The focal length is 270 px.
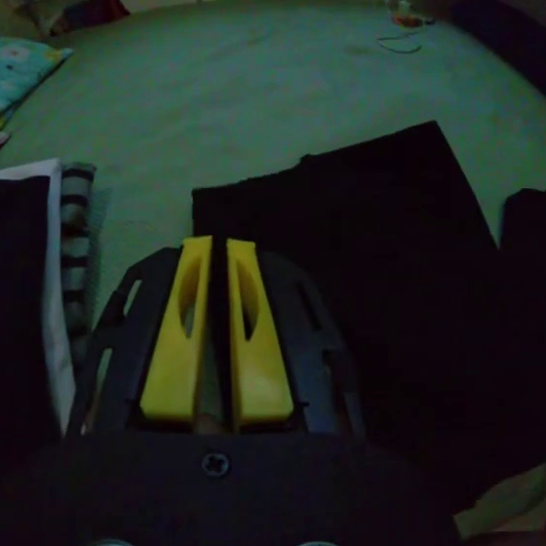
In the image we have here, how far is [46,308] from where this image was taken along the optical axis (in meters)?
0.221

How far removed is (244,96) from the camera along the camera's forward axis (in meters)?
0.509

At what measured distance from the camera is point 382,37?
730 millimetres

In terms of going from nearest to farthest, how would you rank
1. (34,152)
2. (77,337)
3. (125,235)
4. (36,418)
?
1. (36,418)
2. (77,337)
3. (125,235)
4. (34,152)

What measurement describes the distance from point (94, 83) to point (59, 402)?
0.883 m

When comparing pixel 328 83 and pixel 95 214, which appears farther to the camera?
pixel 328 83

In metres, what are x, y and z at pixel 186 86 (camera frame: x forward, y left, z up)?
(0.536, 0.189, 0.446)

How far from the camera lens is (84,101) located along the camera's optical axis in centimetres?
54.4

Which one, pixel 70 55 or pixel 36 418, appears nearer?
pixel 36 418

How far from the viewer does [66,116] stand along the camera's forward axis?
518 millimetres

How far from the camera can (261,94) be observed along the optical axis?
51.3cm

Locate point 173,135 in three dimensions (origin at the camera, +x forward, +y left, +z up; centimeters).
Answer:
(45.1, 18.1, 26.2)

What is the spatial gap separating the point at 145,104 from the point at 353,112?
45.8 centimetres

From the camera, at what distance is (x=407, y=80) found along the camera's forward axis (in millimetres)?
577

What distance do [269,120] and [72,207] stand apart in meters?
0.376

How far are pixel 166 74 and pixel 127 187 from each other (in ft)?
1.410

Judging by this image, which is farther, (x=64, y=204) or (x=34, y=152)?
(x=34, y=152)

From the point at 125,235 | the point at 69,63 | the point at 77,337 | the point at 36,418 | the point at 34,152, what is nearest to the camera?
the point at 36,418

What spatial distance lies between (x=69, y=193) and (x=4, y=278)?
0.151m

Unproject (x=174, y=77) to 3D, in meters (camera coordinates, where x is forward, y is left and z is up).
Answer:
(0.562, 0.235, 0.506)

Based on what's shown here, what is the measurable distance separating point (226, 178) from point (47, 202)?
0.852 feet

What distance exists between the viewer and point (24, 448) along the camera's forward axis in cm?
16.1

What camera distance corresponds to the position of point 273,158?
424 mm
